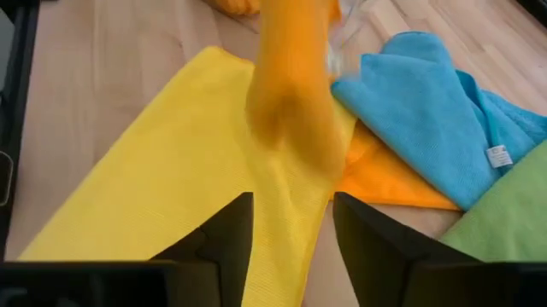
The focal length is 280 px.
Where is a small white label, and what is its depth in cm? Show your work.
Pixel: (497, 153)
Edges: (495, 146), (502, 165)
Apparent span = sqrt((502 - 495)**2 + (165 - 146)**2) = 20 px
Real span ~ 2.1 cm
Depth = focal length * real span / apparent span = 280 * 2.1 / 20 = 29.4 cm
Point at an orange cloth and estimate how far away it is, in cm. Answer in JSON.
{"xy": [380, 180], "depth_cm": 26.2}
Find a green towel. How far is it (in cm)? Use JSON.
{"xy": [498, 234], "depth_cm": 24.0}
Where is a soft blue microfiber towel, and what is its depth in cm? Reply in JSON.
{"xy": [419, 101], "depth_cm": 27.6}
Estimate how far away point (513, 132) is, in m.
0.31
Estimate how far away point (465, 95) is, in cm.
29.6
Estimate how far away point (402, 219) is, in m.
0.25
